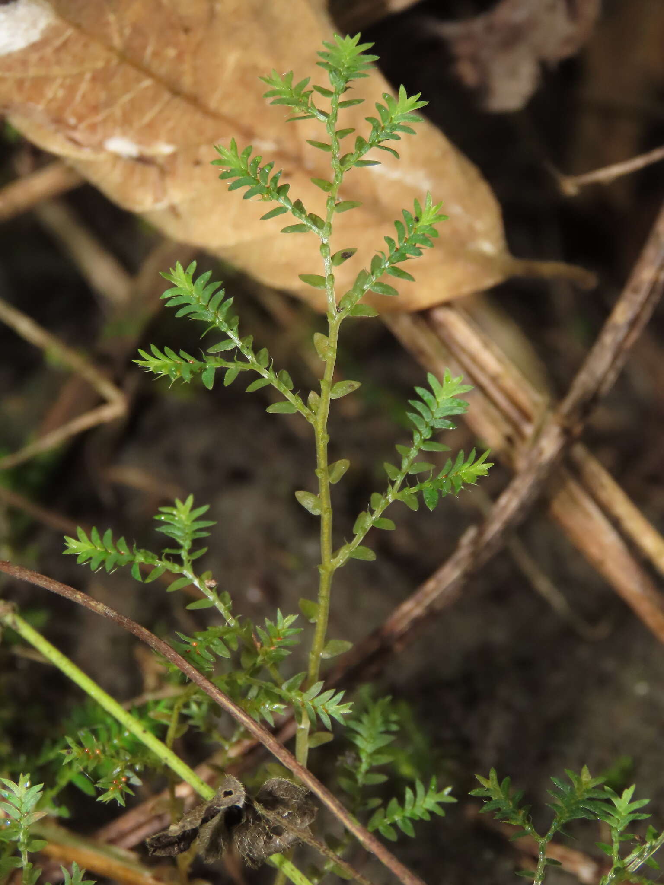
Input: So how far is the green plant sprout at pixel (344, 305) from the pale green stem at pixel (321, 435) in inches? Tell me briefly.
Output: approx 0.5 inches
Input: How much distance separates the camera from pixel (518, 399) in inches? Answer in a sentence.
Output: I'd estimate 5.1 inches.
Input: In this image, which is closer: pixel (498, 720) or the green plant sprout at pixel (344, 305)? Answer in a sentence.
Output: Pretty sure it's the green plant sprout at pixel (344, 305).
Input: is the pale green stem at pixel (321, 435) further away than 9 inches from cam
Output: No
Input: Which of the dried plant debris at pixel (242, 823) and pixel (455, 336) is at the front, depth-wise? Tell me briefly.
Output: The dried plant debris at pixel (242, 823), it seems.
Input: From where this photo was taken, how far away is pixel (134, 600) in inches? Tell me briefly.
Output: Roughly 5.7 inches from the viewpoint.
Input: Length of the straight line joining the dried plant debris at pixel (242, 823) and pixel (518, 399) in inches? Tell me briefly.
Output: Around 2.2 inches.
